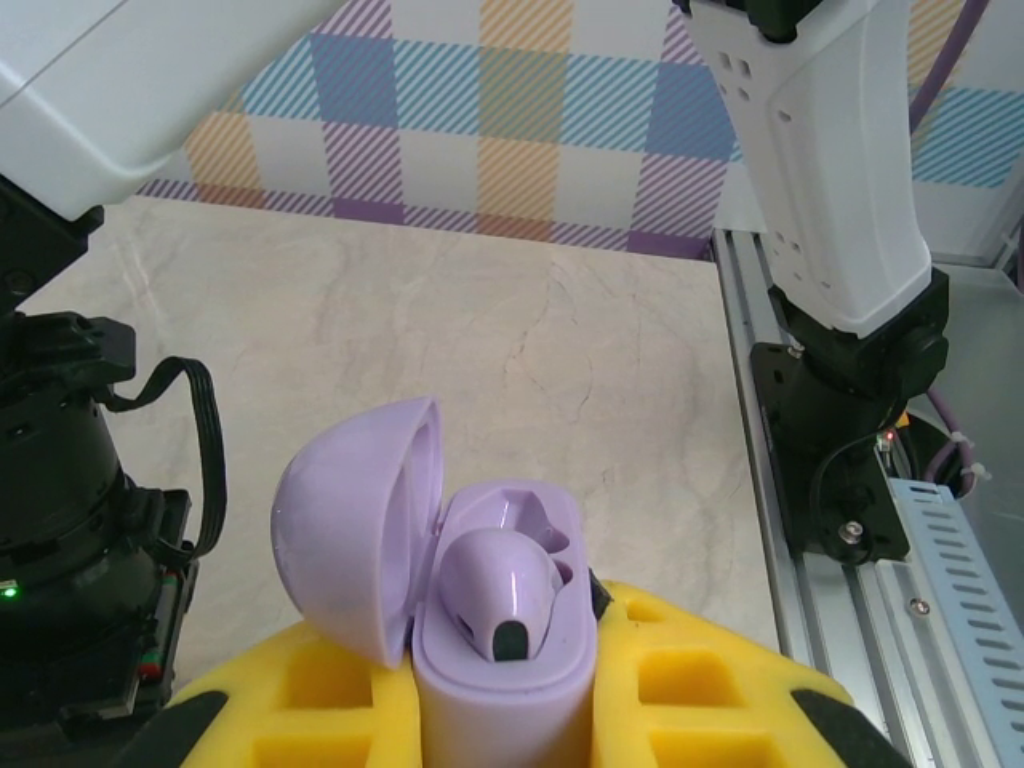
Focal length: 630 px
**Ignore everything else; how wide is the lilac earbud in centimeters?**
1.3

